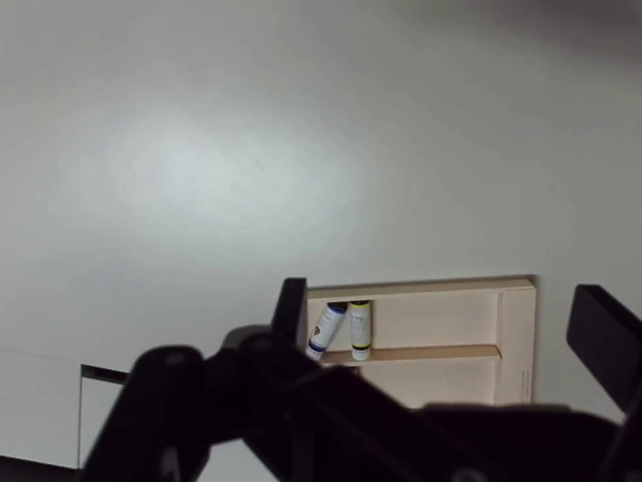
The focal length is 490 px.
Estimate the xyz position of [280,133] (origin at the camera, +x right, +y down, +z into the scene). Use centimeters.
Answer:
(-4.2, -11.3, 51.9)

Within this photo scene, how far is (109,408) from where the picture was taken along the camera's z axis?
661 mm

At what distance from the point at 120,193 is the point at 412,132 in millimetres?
327

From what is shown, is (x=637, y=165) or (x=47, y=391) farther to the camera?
(x=47, y=391)

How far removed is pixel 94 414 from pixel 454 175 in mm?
553

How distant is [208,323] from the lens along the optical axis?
605 millimetres

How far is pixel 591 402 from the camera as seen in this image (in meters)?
0.598

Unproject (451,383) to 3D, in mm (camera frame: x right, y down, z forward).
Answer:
(162, 177, 601)

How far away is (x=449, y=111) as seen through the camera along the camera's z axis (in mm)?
497

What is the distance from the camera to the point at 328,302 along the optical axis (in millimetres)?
569

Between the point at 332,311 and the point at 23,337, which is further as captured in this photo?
the point at 23,337

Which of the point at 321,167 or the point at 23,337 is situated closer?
the point at 321,167

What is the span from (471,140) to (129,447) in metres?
0.482

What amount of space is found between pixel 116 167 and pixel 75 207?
71mm

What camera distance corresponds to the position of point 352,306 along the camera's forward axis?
56.0 cm

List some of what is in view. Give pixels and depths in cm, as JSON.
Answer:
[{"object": "beige tray", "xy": [516, 349], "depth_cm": 55.7}, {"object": "slanted blue-banded white bottle", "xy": [327, 327], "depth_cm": 56.8}, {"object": "yellow-banded white bottle", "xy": [360, 330], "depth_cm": 56.6}]

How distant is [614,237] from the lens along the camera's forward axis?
0.526 m

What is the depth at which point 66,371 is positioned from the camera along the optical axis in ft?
2.120
